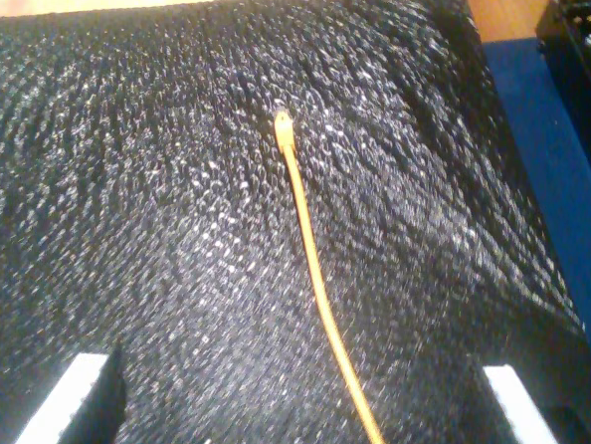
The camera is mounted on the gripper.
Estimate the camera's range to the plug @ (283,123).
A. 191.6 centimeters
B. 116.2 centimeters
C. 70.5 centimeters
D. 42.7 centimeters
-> D. 42.7 centimeters
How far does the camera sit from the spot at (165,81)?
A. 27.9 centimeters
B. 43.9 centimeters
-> B. 43.9 centimeters
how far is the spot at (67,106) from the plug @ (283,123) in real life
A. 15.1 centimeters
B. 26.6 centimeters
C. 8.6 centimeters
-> A. 15.1 centimeters
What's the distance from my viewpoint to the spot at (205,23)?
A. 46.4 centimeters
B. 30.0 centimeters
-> A. 46.4 centimeters
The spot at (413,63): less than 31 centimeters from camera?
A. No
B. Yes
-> A. No
